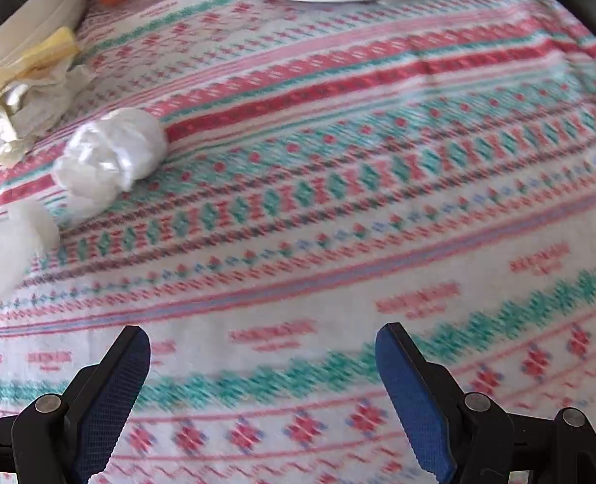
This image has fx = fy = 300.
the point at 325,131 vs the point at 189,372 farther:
The point at 325,131.
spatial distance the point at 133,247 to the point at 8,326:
13.0cm.
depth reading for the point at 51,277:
18.5cm.
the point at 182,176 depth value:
19.5cm.
